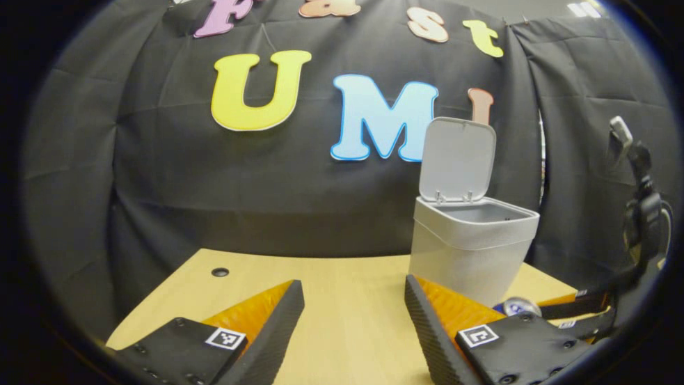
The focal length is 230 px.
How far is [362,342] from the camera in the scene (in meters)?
0.36

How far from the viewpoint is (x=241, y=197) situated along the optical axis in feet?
2.19

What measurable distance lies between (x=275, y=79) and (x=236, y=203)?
0.47 meters

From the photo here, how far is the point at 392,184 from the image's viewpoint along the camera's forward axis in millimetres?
698

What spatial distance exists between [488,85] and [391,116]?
48.6 centimetres

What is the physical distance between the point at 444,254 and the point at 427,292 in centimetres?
26.6

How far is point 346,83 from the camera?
62.1 cm

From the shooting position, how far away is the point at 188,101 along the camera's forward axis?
57.5 centimetres

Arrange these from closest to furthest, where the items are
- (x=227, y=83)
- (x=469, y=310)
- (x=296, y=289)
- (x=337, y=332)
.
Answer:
(x=469, y=310) < (x=296, y=289) < (x=337, y=332) < (x=227, y=83)

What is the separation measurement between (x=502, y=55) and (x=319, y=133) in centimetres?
95.8

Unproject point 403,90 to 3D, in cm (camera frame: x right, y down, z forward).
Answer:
(20.1, -37.7, 63.9)

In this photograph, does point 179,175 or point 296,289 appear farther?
point 179,175

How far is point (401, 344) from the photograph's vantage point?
344 millimetres

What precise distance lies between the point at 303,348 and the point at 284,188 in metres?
0.51

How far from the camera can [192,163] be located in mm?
626

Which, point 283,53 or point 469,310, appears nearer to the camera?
point 469,310

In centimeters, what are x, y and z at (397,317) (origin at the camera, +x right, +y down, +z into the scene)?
(12.7, 33.7, 43.6)

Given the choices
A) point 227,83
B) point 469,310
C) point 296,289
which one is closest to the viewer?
point 469,310

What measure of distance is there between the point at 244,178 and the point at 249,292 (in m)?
0.39

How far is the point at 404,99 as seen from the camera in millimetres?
644

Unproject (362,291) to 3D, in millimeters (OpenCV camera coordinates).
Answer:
(55, 310, 559)

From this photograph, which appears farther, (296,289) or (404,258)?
(404,258)

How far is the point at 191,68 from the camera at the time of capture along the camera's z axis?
54.6 centimetres
